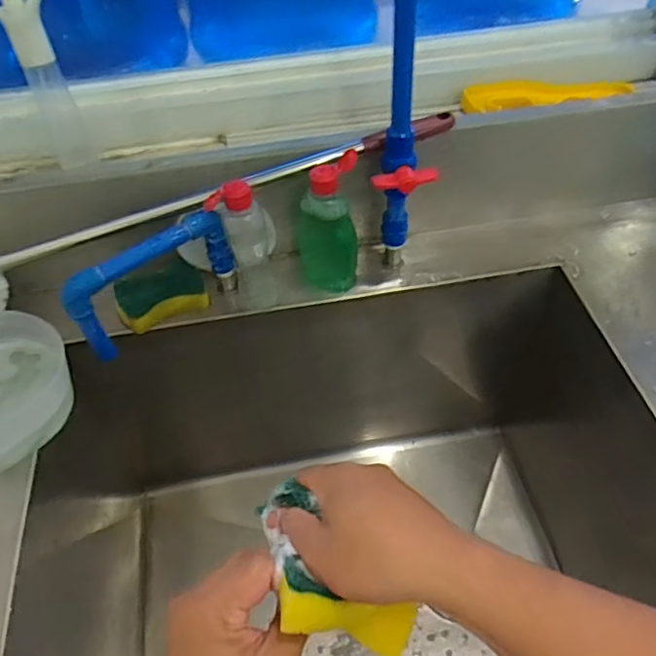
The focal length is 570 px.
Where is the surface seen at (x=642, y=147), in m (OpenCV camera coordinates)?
(0.413, -0.237, 0.747)

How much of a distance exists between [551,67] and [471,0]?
0.459 ft

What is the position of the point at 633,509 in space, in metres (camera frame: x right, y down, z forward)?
(0.344, 0.205, 0.641)

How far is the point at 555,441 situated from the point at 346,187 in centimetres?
44.6

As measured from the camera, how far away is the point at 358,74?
0.68m

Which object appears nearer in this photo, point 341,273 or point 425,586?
point 425,586

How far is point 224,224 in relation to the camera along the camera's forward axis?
585 mm

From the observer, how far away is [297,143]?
62.8 centimetres

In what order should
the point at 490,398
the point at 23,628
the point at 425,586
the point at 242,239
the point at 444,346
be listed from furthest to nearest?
the point at 444,346 > the point at 490,398 > the point at 242,239 > the point at 23,628 > the point at 425,586

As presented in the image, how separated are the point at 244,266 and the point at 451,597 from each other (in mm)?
414

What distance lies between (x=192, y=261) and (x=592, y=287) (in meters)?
0.47

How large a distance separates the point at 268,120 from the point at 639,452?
0.56 m

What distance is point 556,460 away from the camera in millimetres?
784

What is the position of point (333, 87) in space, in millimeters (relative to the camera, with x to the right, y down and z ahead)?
(6, -292, 688)

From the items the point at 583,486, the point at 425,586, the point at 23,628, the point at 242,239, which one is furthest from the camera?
the point at 583,486

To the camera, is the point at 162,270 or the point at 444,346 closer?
the point at 162,270

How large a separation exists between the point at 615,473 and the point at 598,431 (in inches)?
1.97

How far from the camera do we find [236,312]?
2.287ft

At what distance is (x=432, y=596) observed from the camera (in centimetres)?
28.5

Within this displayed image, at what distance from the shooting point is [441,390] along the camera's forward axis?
3.516 feet

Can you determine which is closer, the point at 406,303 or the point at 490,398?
the point at 490,398

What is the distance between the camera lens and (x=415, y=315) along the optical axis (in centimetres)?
103.3

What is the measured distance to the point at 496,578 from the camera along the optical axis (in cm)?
27.5
